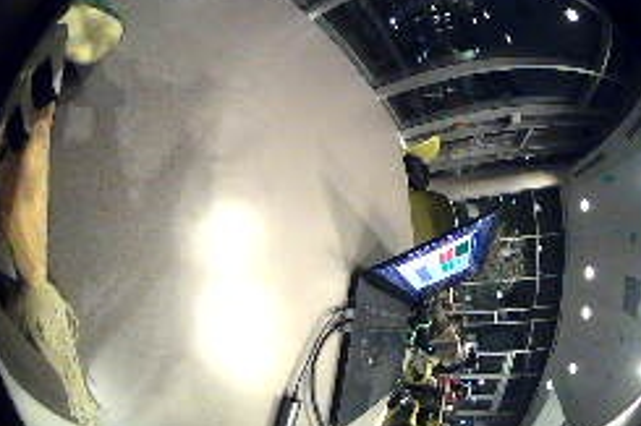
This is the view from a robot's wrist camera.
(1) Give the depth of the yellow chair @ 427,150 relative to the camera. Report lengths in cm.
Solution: 176.3
